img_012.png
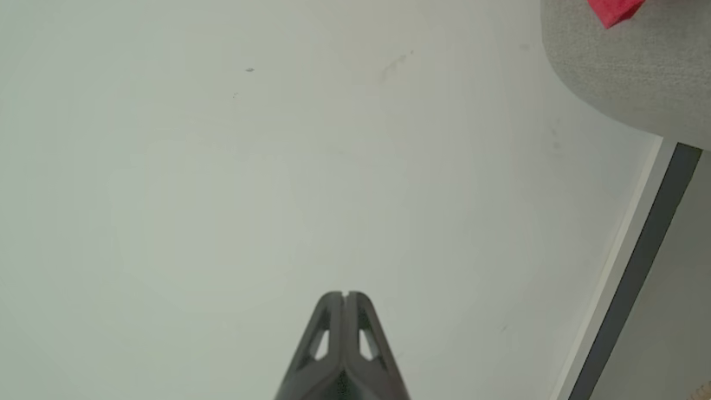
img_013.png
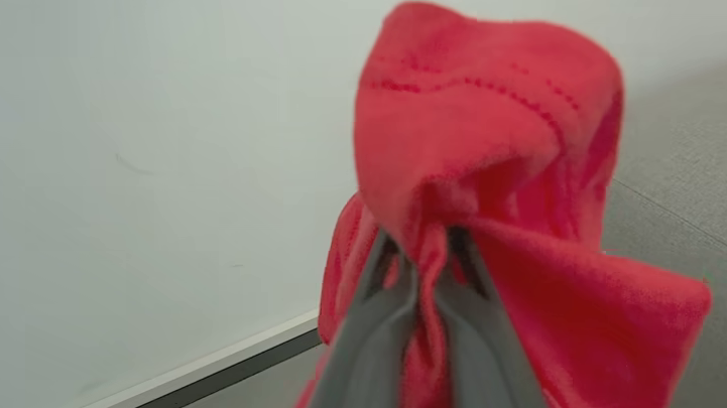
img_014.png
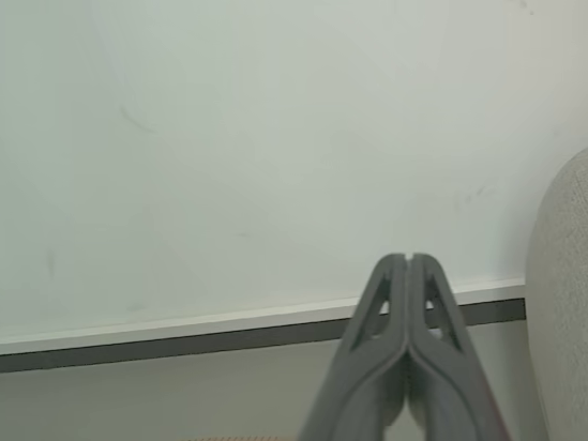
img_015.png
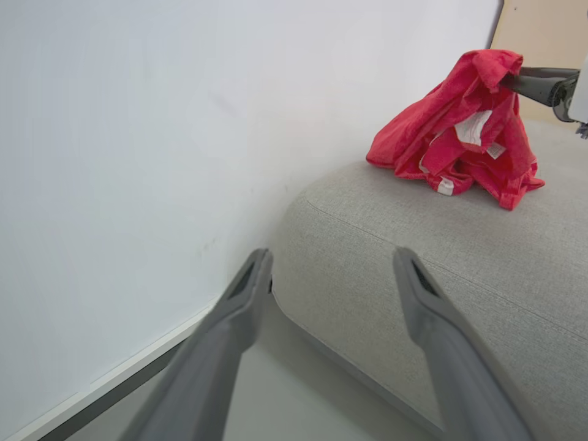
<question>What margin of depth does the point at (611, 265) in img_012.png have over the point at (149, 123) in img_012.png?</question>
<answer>3.5in.</answer>
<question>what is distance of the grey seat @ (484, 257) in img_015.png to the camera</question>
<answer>13.1in.</answer>
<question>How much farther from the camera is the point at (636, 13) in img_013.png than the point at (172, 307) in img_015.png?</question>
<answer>6.9in.</answer>
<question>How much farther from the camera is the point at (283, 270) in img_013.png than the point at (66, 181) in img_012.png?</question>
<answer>5.4in.</answer>
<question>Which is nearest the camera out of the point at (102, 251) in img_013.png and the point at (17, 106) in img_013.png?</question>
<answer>The point at (17, 106) in img_013.png.</answer>
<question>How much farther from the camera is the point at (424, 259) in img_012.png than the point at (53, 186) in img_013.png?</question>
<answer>4.0in.</answer>
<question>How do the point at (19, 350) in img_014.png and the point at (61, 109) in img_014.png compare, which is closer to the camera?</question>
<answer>The point at (61, 109) in img_014.png.</answer>
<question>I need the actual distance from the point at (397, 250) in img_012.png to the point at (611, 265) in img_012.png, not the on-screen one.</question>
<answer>12.9in.</answer>
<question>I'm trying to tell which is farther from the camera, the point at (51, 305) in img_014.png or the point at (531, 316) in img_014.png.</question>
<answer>The point at (51, 305) in img_014.png.</answer>
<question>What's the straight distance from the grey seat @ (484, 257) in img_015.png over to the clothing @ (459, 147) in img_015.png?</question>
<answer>6.1in.</answer>
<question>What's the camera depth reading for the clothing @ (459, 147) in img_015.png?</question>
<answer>15.3in.</answer>
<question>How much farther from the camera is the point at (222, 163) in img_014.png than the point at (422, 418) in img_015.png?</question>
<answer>8.9in.</answer>
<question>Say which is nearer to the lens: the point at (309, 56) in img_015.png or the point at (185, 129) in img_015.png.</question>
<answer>The point at (185, 129) in img_015.png.</answer>
